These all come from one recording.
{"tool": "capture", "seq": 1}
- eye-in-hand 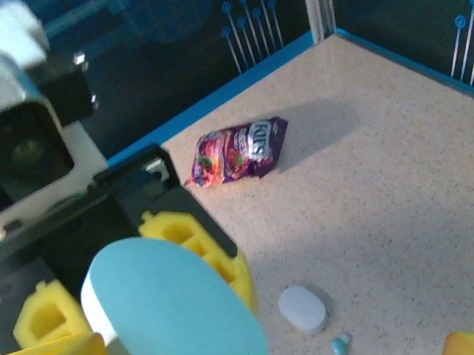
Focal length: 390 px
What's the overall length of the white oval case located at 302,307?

0.062 m

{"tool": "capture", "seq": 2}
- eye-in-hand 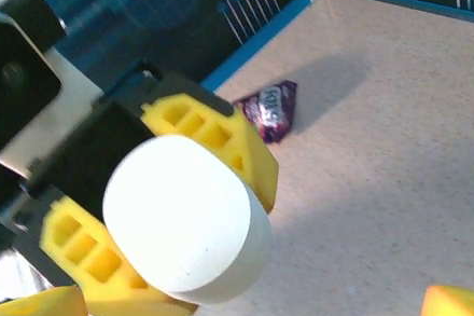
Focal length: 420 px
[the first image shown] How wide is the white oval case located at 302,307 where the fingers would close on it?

0.043 m

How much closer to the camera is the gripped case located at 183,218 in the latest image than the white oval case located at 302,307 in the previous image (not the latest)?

0.314 m

